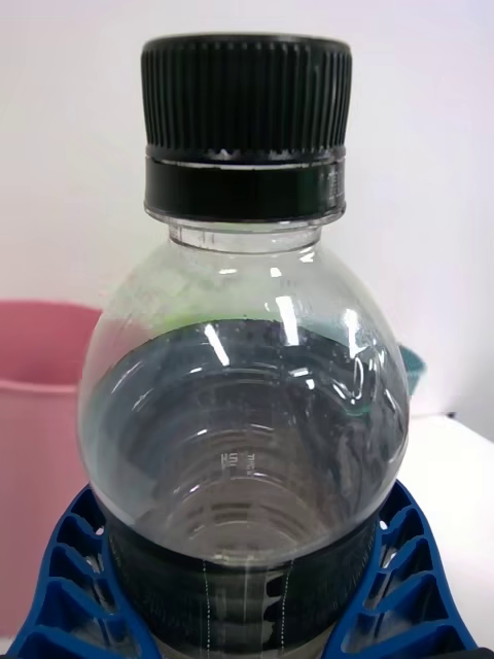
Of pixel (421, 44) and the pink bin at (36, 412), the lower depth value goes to the pink bin at (36, 412).
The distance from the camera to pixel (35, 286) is 372 mm.
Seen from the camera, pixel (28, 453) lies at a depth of 252 mm.
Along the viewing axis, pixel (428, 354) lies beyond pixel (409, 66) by 291 mm.
